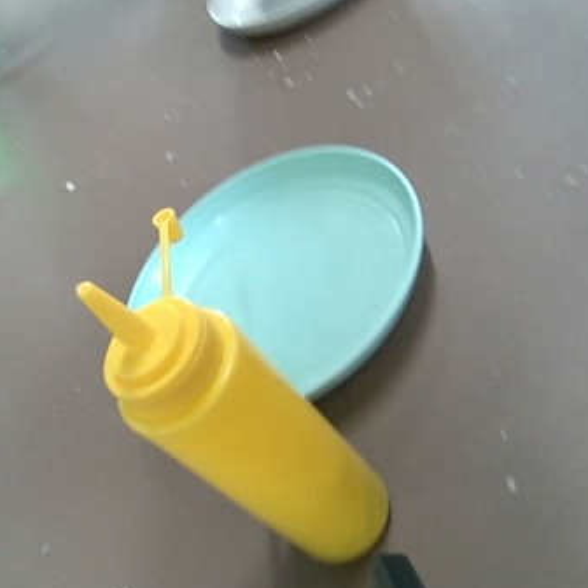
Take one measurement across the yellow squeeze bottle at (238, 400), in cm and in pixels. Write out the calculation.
True size ≈ 4.4 cm
Endpoints: (170, 454), (276, 371)
Size in pixels = √((276 − 170)² + (454 − 371)²) = 135 px
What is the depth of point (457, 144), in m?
0.411
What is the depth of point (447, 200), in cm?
38.8
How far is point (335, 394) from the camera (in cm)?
35.2
